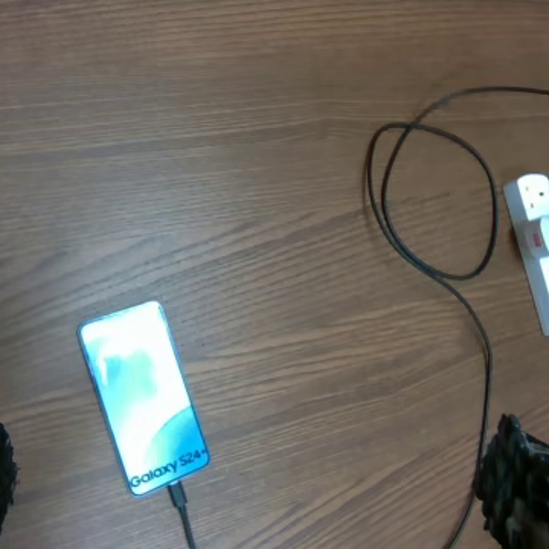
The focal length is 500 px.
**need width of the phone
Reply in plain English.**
I'd put it at 0.073 m.

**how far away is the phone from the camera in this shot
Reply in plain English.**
The camera is 0.440 m from the phone.

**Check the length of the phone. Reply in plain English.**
0.158 m or so.

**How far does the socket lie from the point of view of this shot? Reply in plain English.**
Looks like 0.622 m.

